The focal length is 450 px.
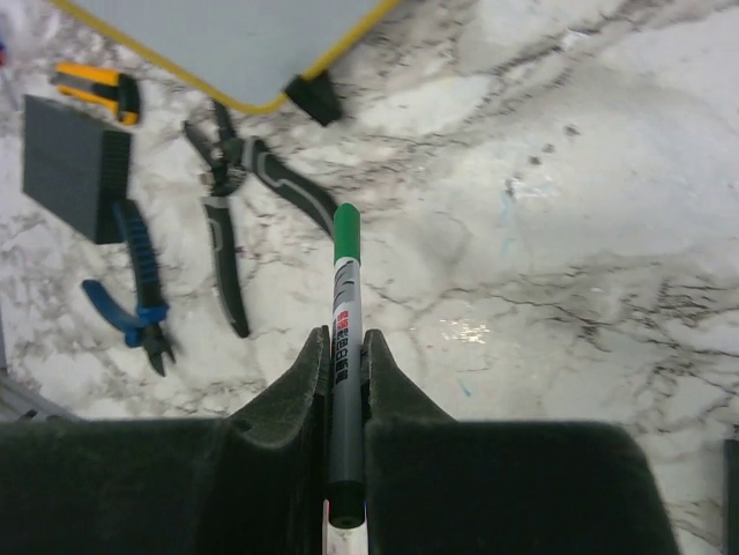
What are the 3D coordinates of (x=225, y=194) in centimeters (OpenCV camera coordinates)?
(-10.4, -6.1, 32.0)

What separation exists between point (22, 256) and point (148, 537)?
2.209 feet

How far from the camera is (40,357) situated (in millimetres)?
563

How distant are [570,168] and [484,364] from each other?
0.101 meters

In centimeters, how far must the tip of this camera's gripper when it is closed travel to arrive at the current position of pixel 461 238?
10.1

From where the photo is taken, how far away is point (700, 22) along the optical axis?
16.4cm

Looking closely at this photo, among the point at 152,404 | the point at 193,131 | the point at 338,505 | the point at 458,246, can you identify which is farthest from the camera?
the point at 152,404

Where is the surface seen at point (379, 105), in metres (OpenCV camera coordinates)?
(0.003, -0.094, 0.244)

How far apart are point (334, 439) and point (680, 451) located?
16.2 cm

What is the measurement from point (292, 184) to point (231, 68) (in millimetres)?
70

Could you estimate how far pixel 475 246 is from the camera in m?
0.223

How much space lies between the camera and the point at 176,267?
0.370m

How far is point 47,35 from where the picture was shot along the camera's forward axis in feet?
1.462

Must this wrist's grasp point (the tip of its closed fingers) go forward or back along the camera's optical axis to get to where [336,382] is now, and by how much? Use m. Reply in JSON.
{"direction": "back", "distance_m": 0.028}

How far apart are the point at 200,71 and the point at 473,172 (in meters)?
0.150

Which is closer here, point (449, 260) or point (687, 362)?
point (687, 362)

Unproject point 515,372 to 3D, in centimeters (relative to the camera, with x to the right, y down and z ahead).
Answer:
(6.9, 4.5, 22.0)

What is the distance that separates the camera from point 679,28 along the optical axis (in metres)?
0.167

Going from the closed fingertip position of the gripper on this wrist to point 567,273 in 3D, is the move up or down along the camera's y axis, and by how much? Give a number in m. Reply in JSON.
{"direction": "up", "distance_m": 0.023}

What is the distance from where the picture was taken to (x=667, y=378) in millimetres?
183

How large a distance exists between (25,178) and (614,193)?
53.1 cm

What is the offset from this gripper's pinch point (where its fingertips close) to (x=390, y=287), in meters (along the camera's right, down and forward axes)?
(0.016, -0.016, 0.105)

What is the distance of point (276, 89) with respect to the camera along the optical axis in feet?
0.816

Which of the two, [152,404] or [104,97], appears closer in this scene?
[104,97]

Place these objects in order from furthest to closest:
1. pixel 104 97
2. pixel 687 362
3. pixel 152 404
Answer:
pixel 152 404, pixel 104 97, pixel 687 362

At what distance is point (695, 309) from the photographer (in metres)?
0.175

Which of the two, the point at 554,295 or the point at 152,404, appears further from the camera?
the point at 152,404
